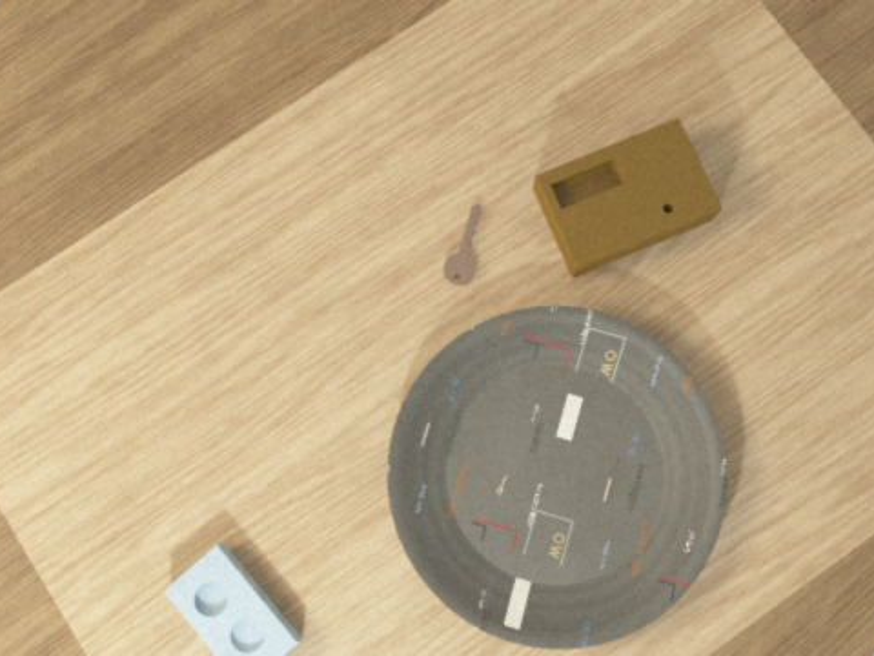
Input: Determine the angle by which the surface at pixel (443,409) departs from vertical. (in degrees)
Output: 69
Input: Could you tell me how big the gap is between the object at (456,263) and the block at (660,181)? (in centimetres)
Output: 3
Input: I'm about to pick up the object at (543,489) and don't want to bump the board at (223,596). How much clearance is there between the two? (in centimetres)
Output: 8
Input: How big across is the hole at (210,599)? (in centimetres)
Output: 2
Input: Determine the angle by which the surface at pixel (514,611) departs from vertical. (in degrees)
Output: 68
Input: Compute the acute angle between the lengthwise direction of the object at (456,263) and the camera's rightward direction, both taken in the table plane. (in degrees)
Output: 83
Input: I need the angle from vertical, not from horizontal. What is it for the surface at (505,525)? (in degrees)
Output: 90
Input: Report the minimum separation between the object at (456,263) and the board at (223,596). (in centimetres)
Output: 21
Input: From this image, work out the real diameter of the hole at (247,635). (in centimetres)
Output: 2
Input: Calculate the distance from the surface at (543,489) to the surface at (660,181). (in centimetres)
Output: 20
